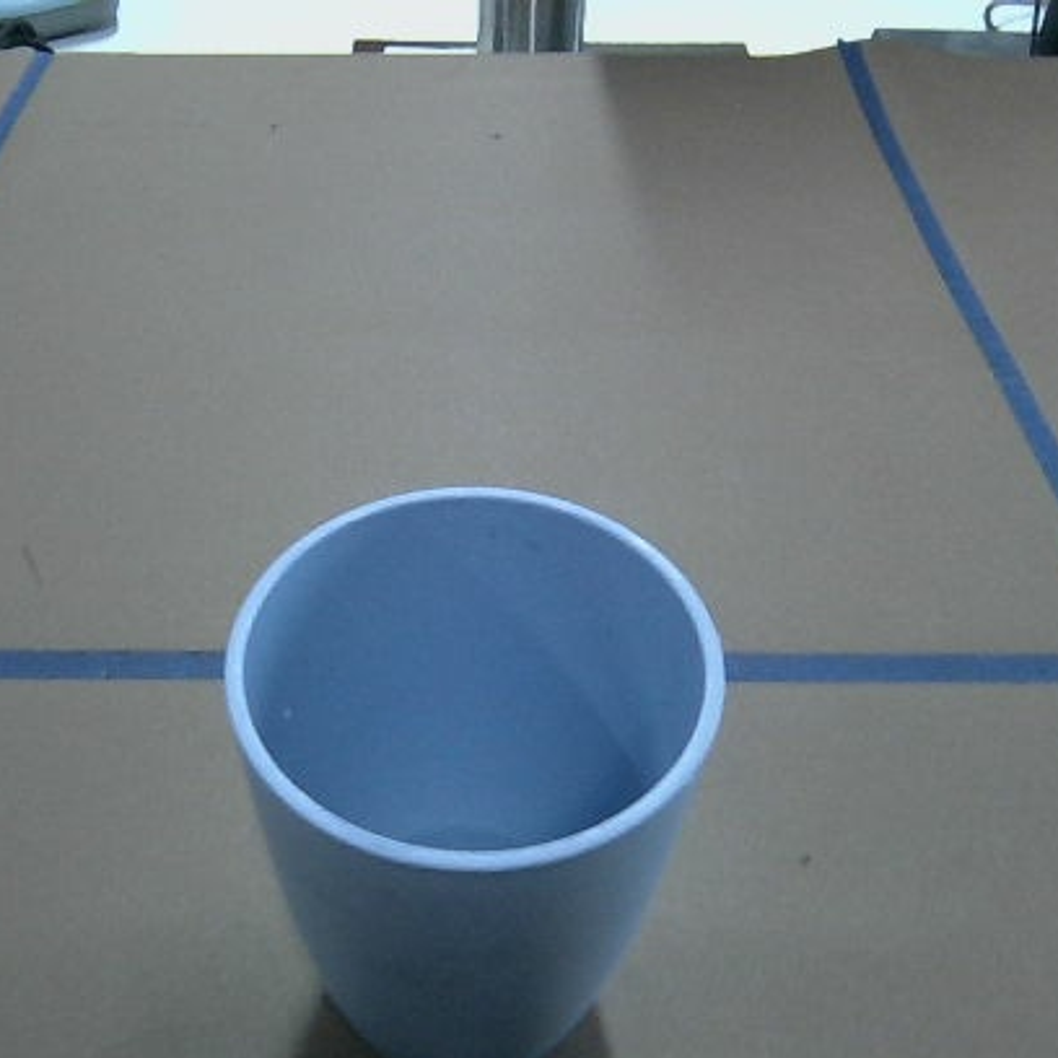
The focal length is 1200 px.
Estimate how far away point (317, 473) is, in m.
0.382
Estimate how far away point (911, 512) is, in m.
0.369
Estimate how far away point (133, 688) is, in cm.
32.1
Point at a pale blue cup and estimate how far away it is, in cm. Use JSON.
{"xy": [475, 675], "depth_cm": 24.4}
